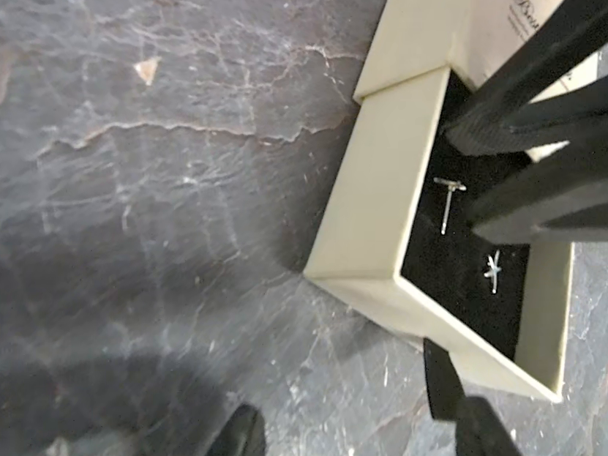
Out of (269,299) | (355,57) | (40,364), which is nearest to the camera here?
(40,364)

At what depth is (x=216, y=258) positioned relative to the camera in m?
0.113

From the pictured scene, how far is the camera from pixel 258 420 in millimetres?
97

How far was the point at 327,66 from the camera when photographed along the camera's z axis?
5.33 inches

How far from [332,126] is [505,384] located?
0.278ft

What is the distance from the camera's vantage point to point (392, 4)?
146 millimetres

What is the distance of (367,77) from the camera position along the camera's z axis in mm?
139

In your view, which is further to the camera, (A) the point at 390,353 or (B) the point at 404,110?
(A) the point at 390,353

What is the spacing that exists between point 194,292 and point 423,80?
73mm

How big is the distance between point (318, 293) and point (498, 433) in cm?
5.6

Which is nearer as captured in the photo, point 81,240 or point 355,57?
point 81,240

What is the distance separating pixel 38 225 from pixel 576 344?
0.698 ft

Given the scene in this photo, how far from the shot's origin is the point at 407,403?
14.6 centimetres

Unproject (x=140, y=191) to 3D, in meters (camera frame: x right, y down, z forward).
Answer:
(-0.032, -0.008, 0.103)

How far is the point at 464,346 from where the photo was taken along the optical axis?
0.403 feet

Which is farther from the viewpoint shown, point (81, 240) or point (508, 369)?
point (508, 369)

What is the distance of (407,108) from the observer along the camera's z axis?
0.122 metres

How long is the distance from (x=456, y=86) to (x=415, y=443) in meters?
0.096

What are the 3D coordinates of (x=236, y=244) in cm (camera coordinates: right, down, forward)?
(-1.5, 0.3, 11.6)

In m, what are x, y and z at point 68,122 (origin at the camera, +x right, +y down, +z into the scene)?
(-0.044, -0.019, 0.096)

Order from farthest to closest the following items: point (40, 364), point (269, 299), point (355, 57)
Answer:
point (355, 57), point (269, 299), point (40, 364)

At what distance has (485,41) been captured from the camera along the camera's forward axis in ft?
0.400

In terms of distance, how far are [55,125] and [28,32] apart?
0.017 meters
